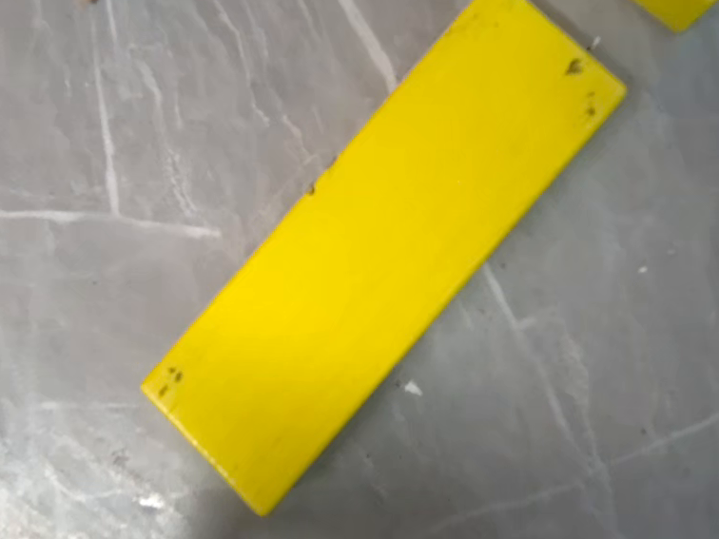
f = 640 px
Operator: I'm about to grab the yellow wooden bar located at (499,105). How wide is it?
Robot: 3.0 cm
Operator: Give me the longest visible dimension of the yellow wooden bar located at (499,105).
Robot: 9.2 cm
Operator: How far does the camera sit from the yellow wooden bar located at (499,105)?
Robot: 11.1 cm
